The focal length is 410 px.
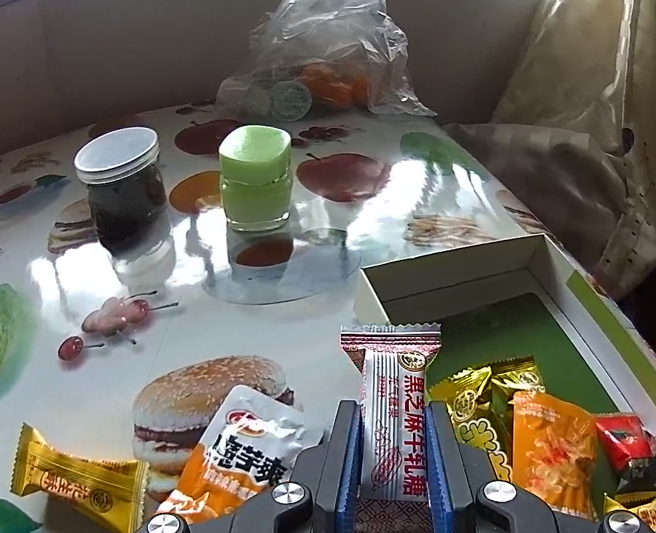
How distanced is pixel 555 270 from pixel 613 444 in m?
0.13

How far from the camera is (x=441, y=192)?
1.162 feet

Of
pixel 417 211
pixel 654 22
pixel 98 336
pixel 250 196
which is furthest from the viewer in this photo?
pixel 654 22

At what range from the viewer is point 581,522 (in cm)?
5.9

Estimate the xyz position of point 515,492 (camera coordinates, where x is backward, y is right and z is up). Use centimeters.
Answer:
(-6.8, 3.7, -4.6)

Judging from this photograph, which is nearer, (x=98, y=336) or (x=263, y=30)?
(x=98, y=336)

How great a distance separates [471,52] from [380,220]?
46.0 centimetres

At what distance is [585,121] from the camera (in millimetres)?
548

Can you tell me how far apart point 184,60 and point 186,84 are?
34 mm

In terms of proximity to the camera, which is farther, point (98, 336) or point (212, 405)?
point (98, 336)

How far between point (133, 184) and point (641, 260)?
0.65m

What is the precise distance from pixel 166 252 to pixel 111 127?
0.864 feet

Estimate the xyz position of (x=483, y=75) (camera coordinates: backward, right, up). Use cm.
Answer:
(-61.8, 25.3, 33.8)

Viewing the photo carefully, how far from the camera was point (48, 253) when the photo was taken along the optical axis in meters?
0.28

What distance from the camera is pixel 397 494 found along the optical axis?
9.4 cm

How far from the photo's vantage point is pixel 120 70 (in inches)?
17.33

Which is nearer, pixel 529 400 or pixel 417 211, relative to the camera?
pixel 529 400

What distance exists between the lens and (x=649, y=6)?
14.46 inches

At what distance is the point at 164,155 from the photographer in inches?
15.02

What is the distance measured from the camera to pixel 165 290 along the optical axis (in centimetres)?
25.6

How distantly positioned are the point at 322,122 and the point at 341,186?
0.13m

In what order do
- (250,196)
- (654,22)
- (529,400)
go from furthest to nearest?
1. (654,22)
2. (250,196)
3. (529,400)

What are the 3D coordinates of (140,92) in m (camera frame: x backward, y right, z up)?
(-0.466, -0.252, 0.230)
